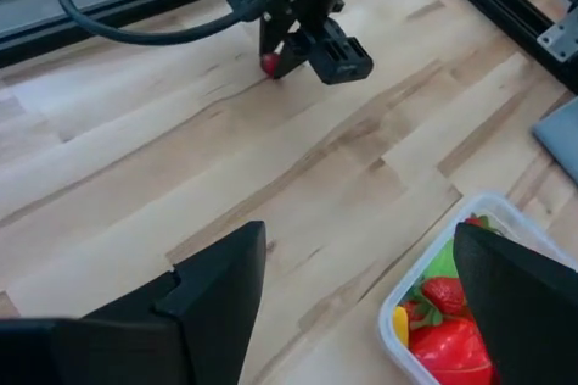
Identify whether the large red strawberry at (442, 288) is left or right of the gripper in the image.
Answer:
right
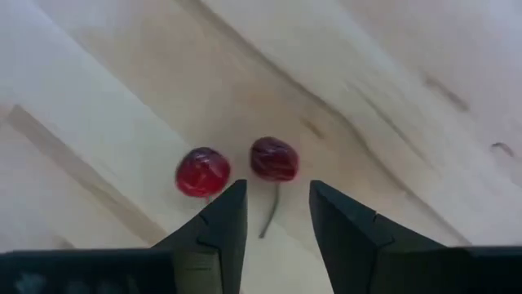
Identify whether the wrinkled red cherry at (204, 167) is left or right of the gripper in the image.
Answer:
left
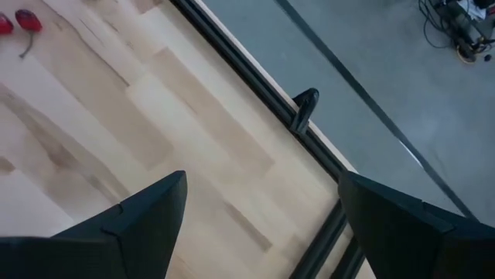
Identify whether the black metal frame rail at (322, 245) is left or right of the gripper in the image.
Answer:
right
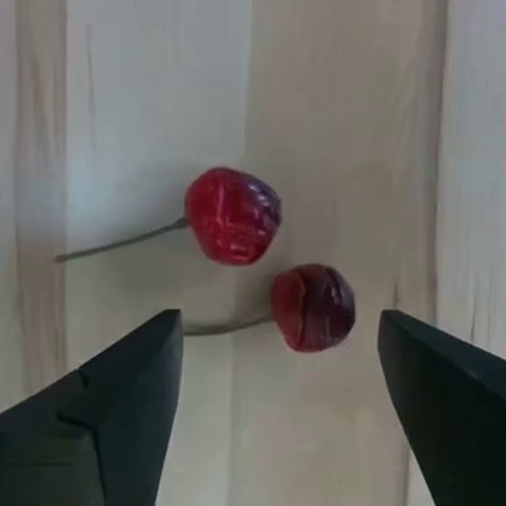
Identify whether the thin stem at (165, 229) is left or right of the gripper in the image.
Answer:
left
